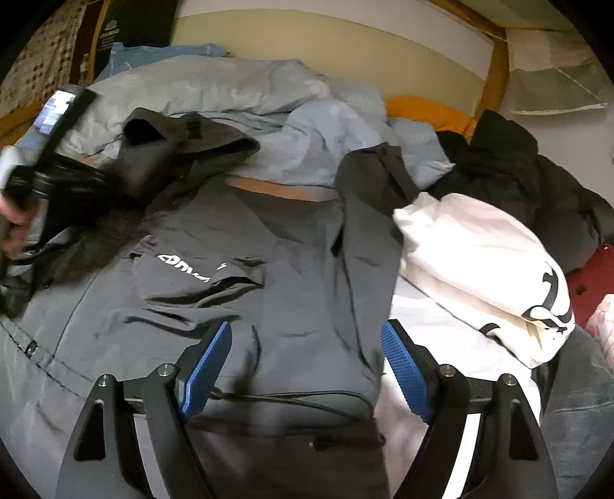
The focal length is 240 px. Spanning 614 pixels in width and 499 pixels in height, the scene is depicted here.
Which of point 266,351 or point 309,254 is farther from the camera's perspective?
point 309,254

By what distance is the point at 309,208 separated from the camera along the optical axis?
313mm

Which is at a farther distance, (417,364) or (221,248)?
(221,248)

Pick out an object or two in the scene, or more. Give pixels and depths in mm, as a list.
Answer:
- white chest logo (184,265): 192 mm
- rumpled light blue duvet (230,88): 493 mm
- grey jacket (291,245): 245 mm
- white printed garment (479,276): 193 mm
- orange pillow (422,111): 644 mm

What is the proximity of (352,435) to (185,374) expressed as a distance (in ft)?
0.307

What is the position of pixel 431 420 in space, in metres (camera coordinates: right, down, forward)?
(0.041, 0.053, 0.056)

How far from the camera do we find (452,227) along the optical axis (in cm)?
21.9

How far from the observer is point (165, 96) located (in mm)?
426

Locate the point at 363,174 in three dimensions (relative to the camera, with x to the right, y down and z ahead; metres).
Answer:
(0.093, -0.138, 0.360)

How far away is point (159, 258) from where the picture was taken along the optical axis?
18.3 centimetres

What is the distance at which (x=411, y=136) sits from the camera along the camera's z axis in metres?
0.588

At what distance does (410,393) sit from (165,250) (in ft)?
0.783

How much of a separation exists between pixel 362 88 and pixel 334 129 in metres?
0.288

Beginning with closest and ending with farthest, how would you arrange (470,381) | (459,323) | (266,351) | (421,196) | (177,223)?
(470,381)
(266,351)
(459,323)
(177,223)
(421,196)

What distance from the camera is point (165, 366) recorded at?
7.0cm

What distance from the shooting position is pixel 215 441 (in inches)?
3.69

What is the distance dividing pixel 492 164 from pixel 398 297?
387 millimetres

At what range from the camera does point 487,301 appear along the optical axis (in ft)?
0.642
